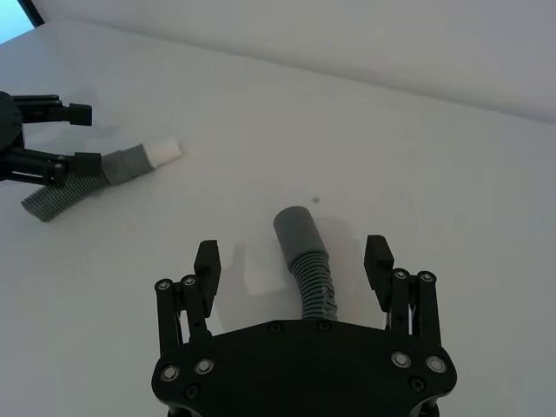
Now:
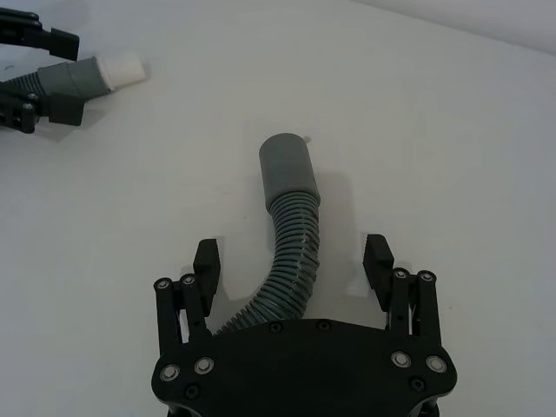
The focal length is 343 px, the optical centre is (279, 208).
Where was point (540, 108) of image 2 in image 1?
[495, 177]
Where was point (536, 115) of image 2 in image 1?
[492, 183]
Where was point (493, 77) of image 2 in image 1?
[456, 153]
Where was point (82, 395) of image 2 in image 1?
out of view
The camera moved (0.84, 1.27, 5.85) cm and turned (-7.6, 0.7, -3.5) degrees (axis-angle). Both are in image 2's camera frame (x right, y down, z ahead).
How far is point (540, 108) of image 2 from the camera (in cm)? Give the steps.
In image 1: (495, 177)
Lens distortion: small
Without the rotation = (495, 177) rotated by (7.6, -0.7, 3.5) degrees = (496, 144)
Parallax in x = 496 - 540 = -44 px
Pixels from centre = 496 - 279 = 217 px
Depth = (focal length · move right - pixels from centre · move ahead) / parallax = (343 · 0.84 - 217 · 5.85) / (-44) = (288.12 - 1269.45) / (-44) = -981.33 / (-44) = 22.3 cm
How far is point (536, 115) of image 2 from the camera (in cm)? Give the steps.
In image 1: (492, 183)
Lens distortion: small
Without the rotation = (492, 183) rotated by (7.6, -0.7, 3.5) degrees = (492, 150)
Parallax in x = 492 - 536 = -44 px
Pixels from centre = 492 - 279 = 213 px
Depth = (focal length · move right - pixels from centre · move ahead) / parallax = (343 · 0.84 - 213 · 5.85) / (-44) = (288.12 - 1246.05) / (-44) = -957.93 / (-44) = 21.8 cm
